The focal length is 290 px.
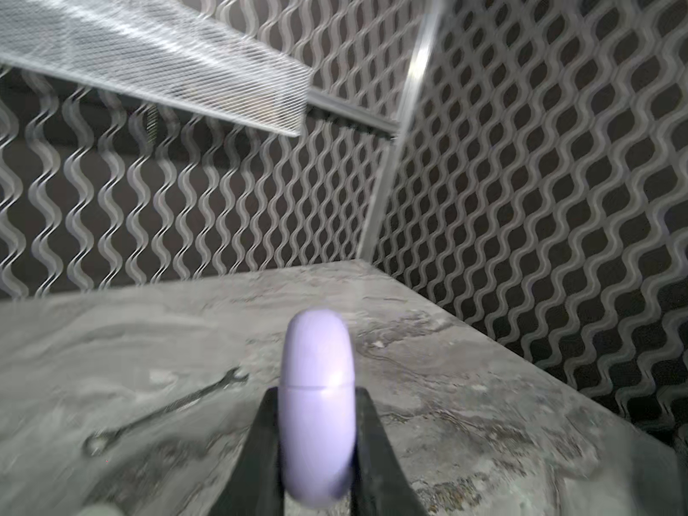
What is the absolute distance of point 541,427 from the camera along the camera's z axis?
476mm

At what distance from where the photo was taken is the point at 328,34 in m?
0.625

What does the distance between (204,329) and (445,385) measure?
40.3 centimetres

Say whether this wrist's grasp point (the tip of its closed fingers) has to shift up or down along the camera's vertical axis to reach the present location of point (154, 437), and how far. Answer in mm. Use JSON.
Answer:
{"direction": "down", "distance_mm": 128}

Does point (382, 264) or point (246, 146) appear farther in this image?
point (382, 264)

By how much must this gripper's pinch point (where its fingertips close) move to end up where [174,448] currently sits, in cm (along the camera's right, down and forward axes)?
(-16.5, 13.5, 19.4)

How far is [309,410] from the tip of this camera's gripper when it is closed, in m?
0.028

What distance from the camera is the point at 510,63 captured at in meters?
0.671

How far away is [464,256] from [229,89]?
2.146ft

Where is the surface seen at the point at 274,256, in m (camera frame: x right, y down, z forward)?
(-0.187, -0.007, 0.749)

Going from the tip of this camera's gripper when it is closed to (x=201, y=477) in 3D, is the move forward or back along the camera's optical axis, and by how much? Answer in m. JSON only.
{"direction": "forward", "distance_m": 0.180}

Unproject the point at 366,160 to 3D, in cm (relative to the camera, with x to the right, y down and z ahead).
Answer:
(6.3, -27.5, 85.9)

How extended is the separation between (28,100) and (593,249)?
970 mm

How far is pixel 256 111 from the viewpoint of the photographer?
1.445ft

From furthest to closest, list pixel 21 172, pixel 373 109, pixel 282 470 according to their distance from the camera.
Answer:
pixel 373 109 → pixel 21 172 → pixel 282 470

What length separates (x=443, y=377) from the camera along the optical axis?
521mm

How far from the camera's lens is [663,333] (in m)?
0.556

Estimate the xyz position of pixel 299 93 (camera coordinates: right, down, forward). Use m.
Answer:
(-0.077, -0.260, 0.469)

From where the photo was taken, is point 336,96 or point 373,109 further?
point 373,109

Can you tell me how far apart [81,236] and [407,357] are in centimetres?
59.6

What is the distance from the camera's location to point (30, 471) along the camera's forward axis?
0.781 ft

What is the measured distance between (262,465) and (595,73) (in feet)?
2.629

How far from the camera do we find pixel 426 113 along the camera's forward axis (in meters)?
0.829

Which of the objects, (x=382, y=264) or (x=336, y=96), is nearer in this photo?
(x=336, y=96)

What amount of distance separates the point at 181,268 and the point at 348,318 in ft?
1.200

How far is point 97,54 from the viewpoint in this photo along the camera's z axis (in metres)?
0.293

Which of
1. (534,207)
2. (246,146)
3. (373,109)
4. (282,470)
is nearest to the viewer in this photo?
(282,470)
